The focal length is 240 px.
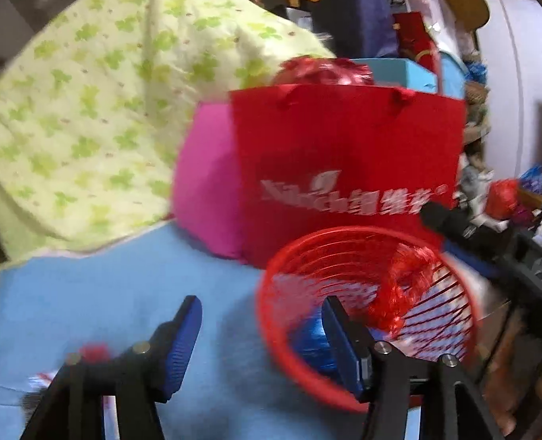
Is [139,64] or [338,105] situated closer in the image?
[338,105]

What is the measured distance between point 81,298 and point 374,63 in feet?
3.026

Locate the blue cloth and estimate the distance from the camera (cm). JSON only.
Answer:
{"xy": [110, 295], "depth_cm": 42.7}

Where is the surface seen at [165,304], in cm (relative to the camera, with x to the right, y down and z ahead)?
(-19.3, 15.3, 39.5)

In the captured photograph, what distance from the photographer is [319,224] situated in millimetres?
343

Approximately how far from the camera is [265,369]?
10.82 inches

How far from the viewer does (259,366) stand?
281 mm

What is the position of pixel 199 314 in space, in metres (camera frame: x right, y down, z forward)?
(-0.036, 0.048, 0.112)

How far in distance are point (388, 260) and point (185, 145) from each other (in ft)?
1.821

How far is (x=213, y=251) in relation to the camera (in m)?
0.518

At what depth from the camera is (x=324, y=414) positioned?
20.9 cm

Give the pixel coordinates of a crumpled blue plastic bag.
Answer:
(312, 346)

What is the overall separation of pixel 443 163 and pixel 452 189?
0.162 ft

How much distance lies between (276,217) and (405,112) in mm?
240

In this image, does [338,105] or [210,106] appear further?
[210,106]

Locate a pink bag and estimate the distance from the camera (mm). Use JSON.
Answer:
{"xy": [209, 188], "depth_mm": 480}

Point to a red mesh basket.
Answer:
[459,295]

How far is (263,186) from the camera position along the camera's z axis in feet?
1.172

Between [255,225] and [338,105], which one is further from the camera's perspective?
[255,225]

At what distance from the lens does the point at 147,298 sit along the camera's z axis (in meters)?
0.415

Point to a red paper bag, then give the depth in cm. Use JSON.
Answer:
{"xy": [348, 164], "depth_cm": 28.0}

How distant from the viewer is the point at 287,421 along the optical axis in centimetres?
20.7

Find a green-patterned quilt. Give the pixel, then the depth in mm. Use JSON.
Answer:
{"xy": [102, 116], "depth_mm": 731}
